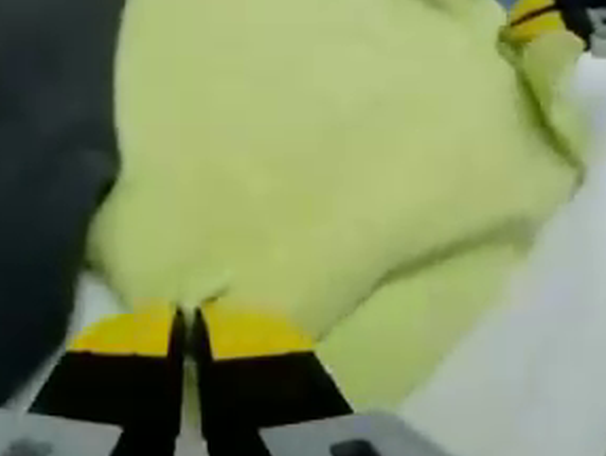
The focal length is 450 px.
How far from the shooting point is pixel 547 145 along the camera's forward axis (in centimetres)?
25.6

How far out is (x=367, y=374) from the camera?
0.510ft

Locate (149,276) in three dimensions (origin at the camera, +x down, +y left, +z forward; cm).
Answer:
(1.6, 4.6, 13.1)

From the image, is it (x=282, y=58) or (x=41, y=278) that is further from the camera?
(x=282, y=58)

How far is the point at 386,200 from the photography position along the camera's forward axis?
7.13 inches

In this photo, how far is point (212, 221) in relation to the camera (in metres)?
0.147

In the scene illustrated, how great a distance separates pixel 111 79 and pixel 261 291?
0.094 meters

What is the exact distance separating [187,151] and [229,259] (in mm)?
41

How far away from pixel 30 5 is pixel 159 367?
0.504 ft

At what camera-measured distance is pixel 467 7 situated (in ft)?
0.898

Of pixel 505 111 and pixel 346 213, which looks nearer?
pixel 346 213

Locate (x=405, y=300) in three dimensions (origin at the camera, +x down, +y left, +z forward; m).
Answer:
(0.029, -0.041, 0.173)

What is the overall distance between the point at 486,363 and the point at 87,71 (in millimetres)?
206

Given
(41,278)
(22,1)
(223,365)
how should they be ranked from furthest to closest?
(22,1), (41,278), (223,365)

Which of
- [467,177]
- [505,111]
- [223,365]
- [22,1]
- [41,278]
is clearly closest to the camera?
[223,365]

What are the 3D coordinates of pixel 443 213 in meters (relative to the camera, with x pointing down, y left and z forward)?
(-0.004, -0.063, 0.193)

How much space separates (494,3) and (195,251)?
0.299 meters

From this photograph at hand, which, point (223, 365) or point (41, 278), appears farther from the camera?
point (41, 278)

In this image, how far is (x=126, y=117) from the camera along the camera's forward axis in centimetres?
14.5

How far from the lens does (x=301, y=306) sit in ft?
0.489

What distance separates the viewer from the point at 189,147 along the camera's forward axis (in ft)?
0.499

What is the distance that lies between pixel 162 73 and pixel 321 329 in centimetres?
11.1

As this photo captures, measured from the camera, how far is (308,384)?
0.280 feet
